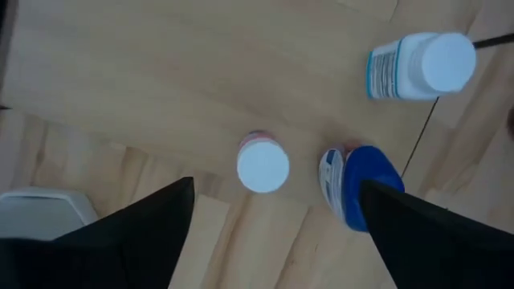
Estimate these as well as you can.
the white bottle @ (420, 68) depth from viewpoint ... 17.7 cm
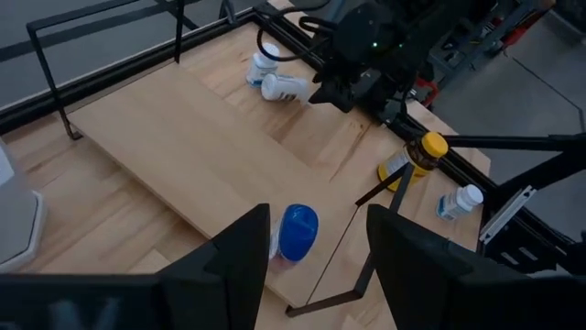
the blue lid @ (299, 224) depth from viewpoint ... 33.3 cm
